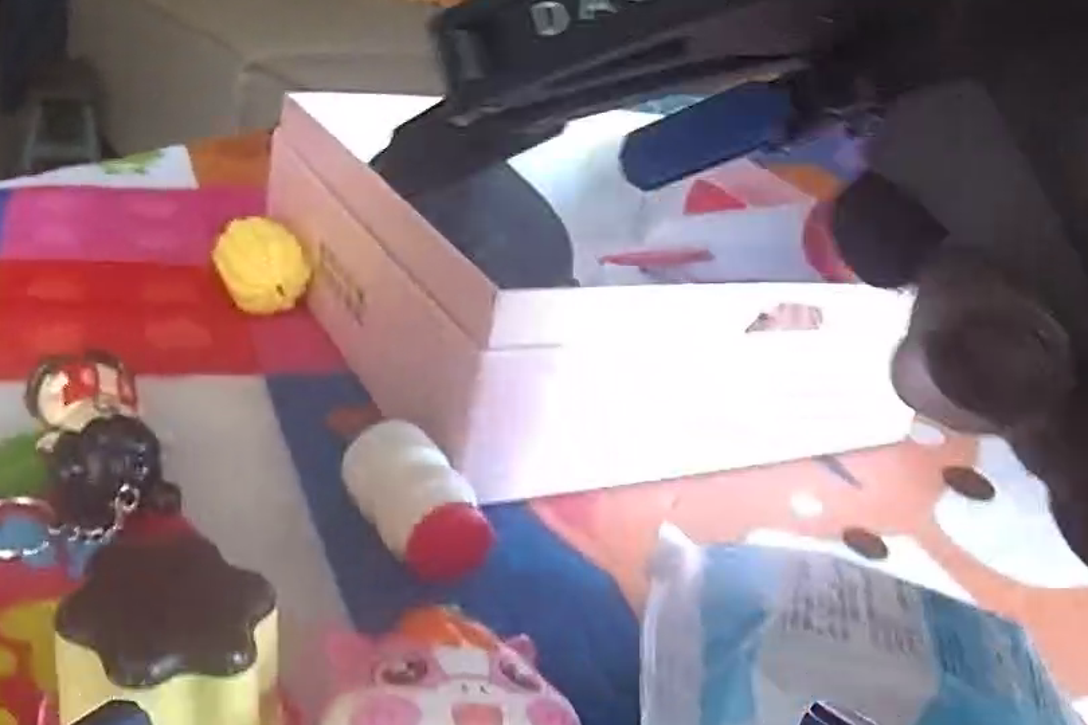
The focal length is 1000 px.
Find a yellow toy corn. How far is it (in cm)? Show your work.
Location: (263, 265)
Endpoints: (220, 285), (302, 244)
Apparent span = √((302 − 220)² + (285 − 244)²) = 92 px
Physical span ≈ 3.4 cm
Depth = focal length × physical span ÷ apparent span = 1000 × 3.4 ÷ 92 = 37.0 cm
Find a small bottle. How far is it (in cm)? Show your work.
Location: (415, 486)
Endpoints: (363, 430), (470, 573)
Apparent span = √((470 − 363)² + (573 − 430)²) = 179 px
Physical span ≈ 4.8 cm
Depth = focal length × physical span ÷ apparent span = 1000 × 4.8 ÷ 179 = 26.8 cm
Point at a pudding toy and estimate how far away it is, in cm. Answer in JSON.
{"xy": [173, 681], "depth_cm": 14.6}
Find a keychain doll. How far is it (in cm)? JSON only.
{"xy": [100, 439], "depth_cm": 23.8}
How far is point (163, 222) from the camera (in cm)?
43.0
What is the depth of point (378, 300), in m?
0.312
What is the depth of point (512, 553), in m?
0.270
